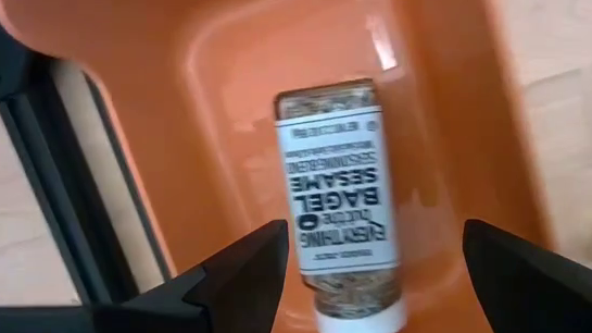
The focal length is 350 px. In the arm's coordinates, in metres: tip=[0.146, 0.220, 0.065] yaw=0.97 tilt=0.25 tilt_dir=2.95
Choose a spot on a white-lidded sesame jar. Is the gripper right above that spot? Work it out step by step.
White-lidded sesame jar: pixel (338, 201)
Where the gripper would land: (374, 219)
Gap right in the image ≈ -0.014 m
Gap up in the image ≈ 0.008 m
Image right, in the arm's axes = (cos(yaw), sin(yaw)) = (cos(0.97), sin(0.97)) = (0.565, 0.825)
Image up, in the arm's axes = (-sin(yaw), cos(yaw)) = (-0.825, 0.565)
Move = gap right · image right + gap up · image up = -0.014 · (0.565, 0.825) + 0.008 · (-0.825, 0.565) = (-0.015, -0.007) m
Goal = tip + move = (0.146, 0.220) + (-0.015, -0.007) = (0.131, 0.213) m
Length of the move = √((-0.015)² + (-0.007)²) = 0.017 m
Lined up (within 0.02 m)? 0.017 < 0.02, so yes
